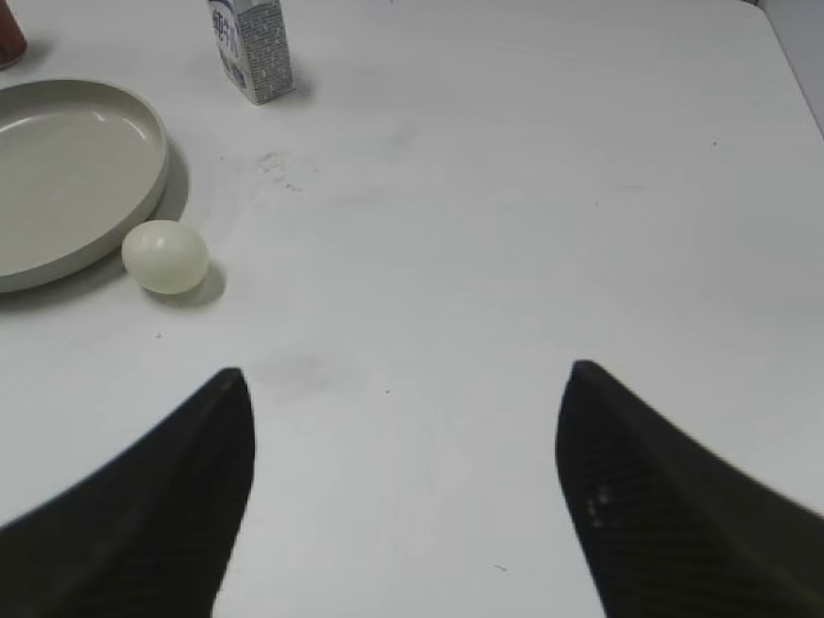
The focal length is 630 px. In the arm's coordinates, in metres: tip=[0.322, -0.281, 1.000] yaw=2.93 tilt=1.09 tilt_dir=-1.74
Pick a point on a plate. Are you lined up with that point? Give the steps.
Plate: pixel (77, 246)
Going straight down, the gripper lands: below the picture
Gap right in the picture ≈ -0.223 m
Gap up in the picture ≈ 0.222 m
Picture right, in the arm's axes = (cos(yaw), sin(yaw)) = (cos(2.93), sin(2.93)) = (-0.978, 0.210)
Picture up, in the arm's axes = (-sin(yaw), cos(yaw)) = (-0.210, -0.978)
Move = gap right * picture right + gap up * picture up = -0.223 * (-0.978, 0.210) + 0.222 * (-0.210, -0.978) = (0.171, -0.264) m
New position = tip + move = (0.322, -0.281) + (0.171, -0.264) = (0.493, -0.545) m
Distance to move = sqrt(0.171^2 + (-0.264)^2) = 0.315 m
Lined up (within 0.02 m)? 0.315 >= 0.02, so no
